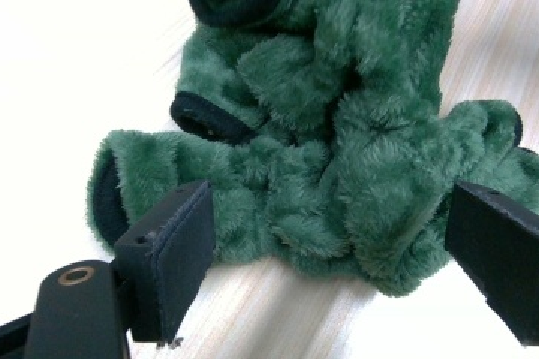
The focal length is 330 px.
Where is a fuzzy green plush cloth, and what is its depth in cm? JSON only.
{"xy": [343, 172], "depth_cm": 10.9}
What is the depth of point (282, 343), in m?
0.134
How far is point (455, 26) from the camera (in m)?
0.226
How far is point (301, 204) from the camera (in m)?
0.124
